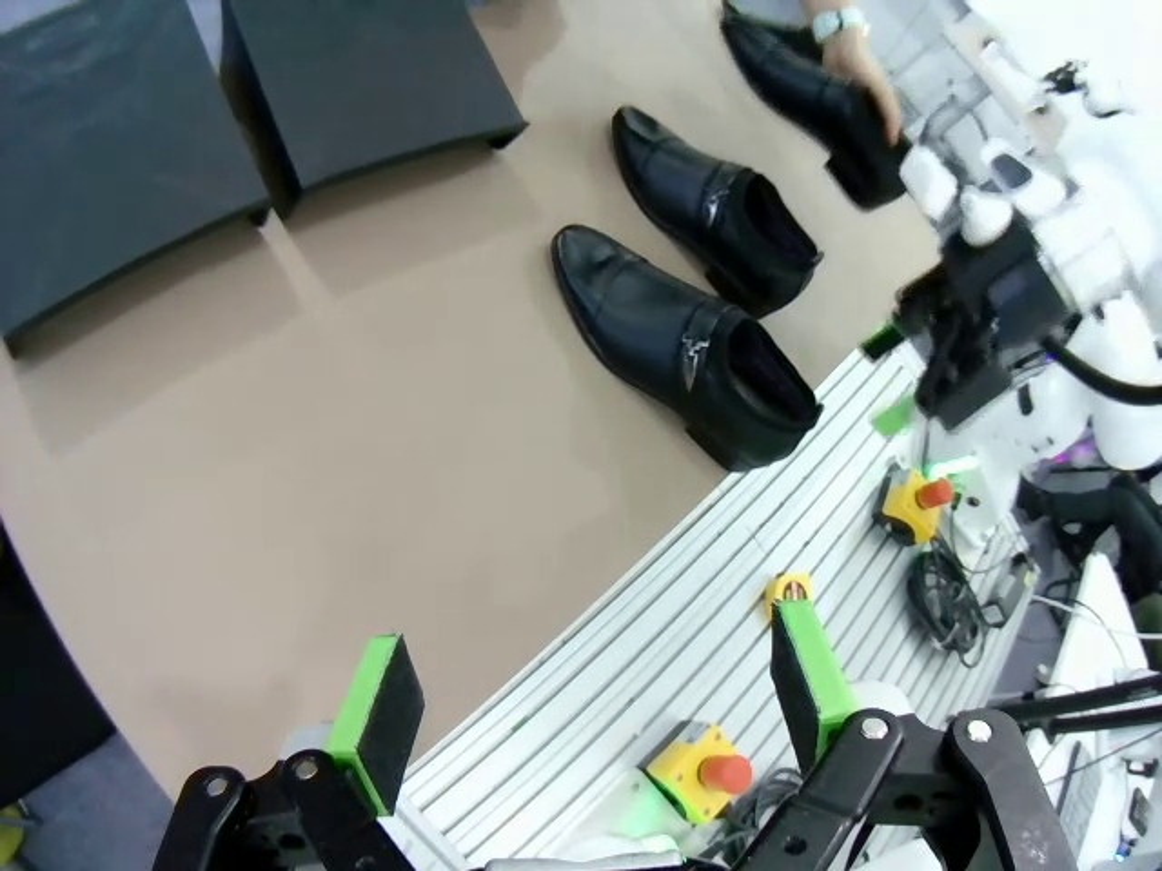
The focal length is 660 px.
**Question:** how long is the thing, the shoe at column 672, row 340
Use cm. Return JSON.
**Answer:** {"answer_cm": 27.1}

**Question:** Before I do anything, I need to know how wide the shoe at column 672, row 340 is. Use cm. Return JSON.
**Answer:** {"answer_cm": 9.6}

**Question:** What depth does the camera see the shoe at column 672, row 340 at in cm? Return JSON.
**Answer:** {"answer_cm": 51.9}

